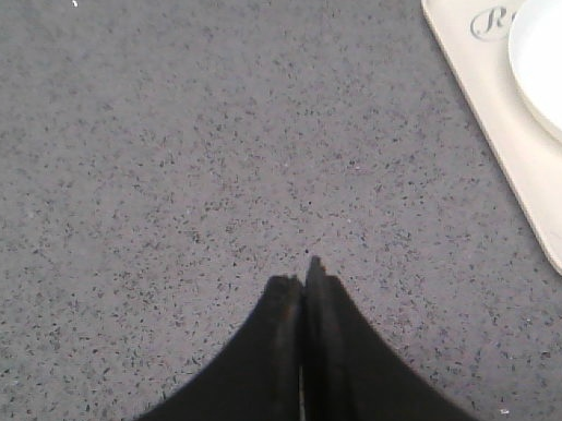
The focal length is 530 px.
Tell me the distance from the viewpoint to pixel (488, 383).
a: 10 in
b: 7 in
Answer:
a
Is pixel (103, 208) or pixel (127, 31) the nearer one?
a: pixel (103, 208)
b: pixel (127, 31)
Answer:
a
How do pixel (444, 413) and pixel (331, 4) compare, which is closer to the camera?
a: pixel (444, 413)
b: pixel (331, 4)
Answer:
a
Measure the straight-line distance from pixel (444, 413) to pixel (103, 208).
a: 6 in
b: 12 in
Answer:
b
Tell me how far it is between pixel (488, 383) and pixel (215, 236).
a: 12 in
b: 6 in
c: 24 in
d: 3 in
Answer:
b
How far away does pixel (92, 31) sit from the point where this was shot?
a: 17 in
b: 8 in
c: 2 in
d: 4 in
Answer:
a
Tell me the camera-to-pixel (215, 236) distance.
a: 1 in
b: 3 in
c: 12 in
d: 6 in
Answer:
c
